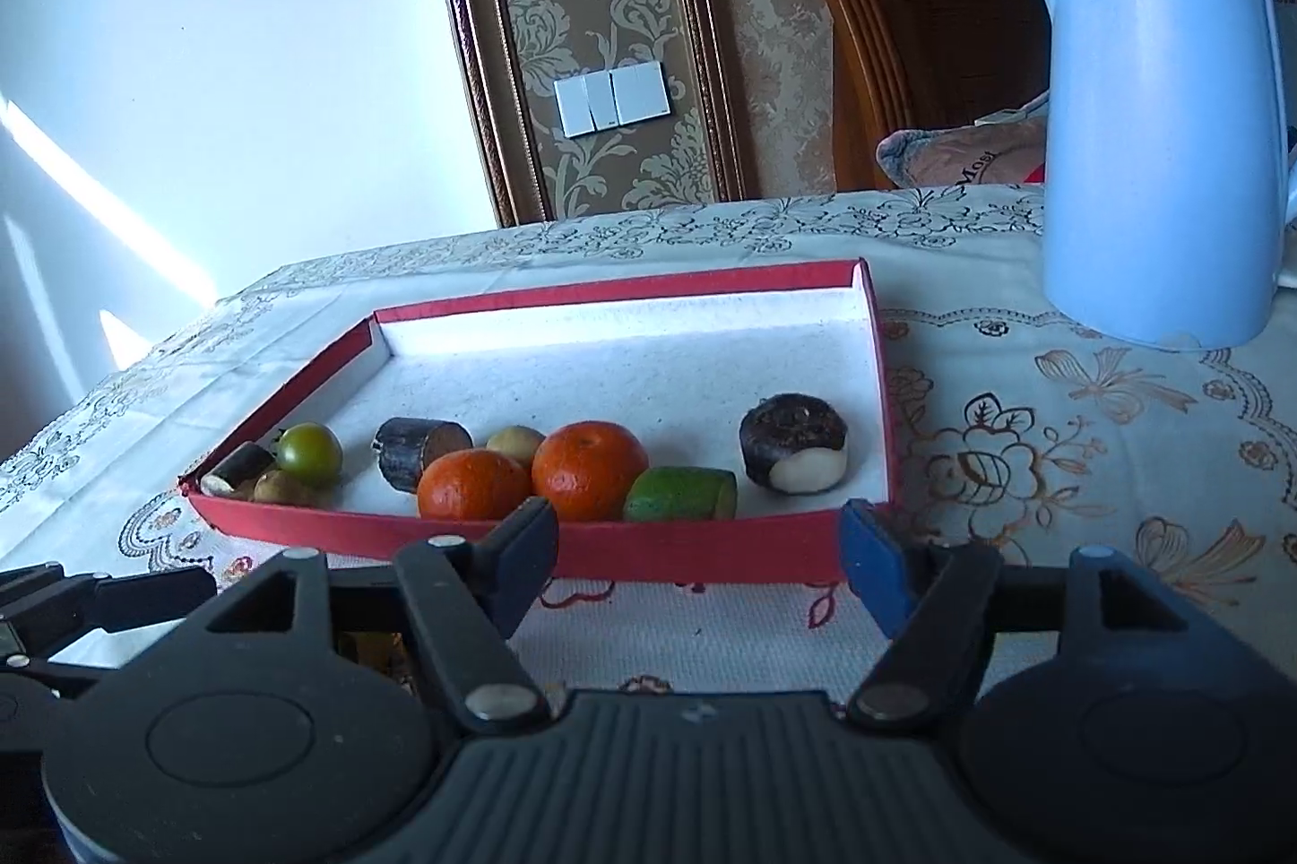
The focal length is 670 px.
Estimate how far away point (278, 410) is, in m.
0.322
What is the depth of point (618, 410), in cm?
30.8
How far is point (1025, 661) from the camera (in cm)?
13.9
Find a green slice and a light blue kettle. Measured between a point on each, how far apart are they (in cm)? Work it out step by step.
Green slice: pixel (664, 493), depth: about 20.3 cm
Light blue kettle: pixel (1172, 194), depth: about 25.1 cm
Difference in the image plane: about 26.2 cm
Depth difference = 25.1 - 20.3 = 4.8 cm
Distance = sqrt(difference in the image plane^2 + depth difference^2) = sqrt(26.2^2 + 4.8^2) = 26.6 cm
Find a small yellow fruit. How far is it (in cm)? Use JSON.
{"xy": [515, 441], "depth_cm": 25.2}
